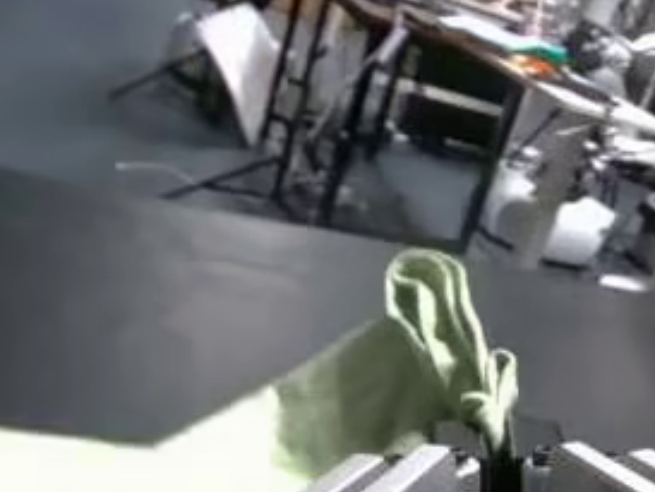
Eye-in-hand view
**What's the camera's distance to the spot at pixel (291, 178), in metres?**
Approximately 2.78 m.

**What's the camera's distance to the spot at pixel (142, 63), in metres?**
Approximately 3.90 m.

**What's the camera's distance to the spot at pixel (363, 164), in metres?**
Approximately 3.49 m.

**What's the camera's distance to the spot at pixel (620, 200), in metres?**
Approximately 3.26 m.

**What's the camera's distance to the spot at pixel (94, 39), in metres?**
Approximately 4.03 m.

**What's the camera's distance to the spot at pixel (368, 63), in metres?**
Approximately 2.18 m.

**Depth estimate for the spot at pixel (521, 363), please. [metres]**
Approximately 0.51 m.

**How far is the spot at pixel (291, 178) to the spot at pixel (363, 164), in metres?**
Approximately 0.78 m.

